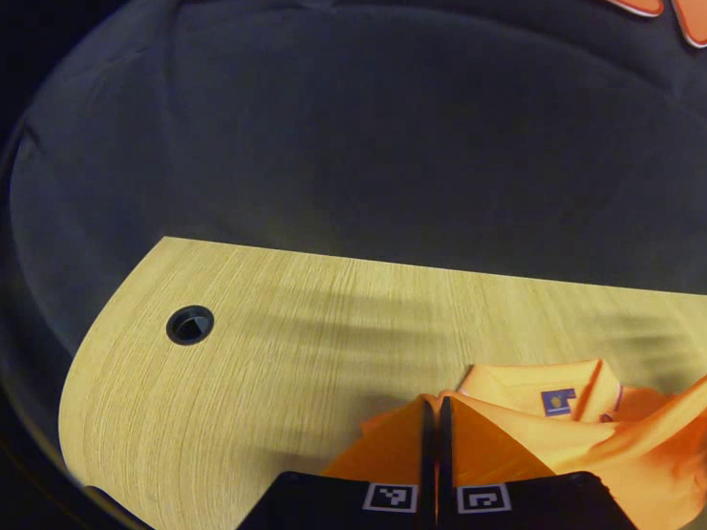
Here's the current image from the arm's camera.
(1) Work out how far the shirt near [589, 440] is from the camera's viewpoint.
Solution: ~0.142 meters.
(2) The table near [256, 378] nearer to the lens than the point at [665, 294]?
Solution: Yes.
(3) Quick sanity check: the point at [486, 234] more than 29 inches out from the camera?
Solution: No.
